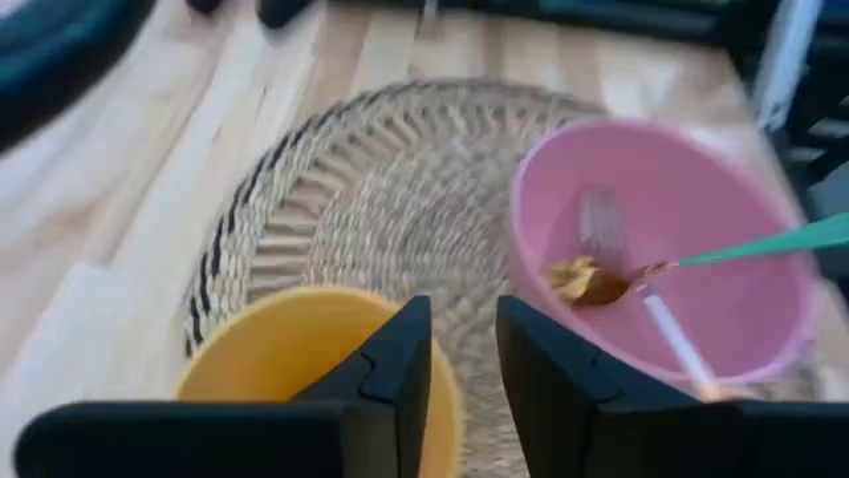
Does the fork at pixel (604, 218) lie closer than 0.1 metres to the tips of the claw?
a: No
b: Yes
a
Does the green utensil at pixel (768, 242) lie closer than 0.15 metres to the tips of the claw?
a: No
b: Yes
a
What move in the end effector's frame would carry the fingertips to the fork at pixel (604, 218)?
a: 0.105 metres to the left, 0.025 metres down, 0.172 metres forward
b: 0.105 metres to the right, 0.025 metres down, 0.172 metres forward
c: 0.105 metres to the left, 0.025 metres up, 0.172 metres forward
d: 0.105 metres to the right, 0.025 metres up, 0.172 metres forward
b
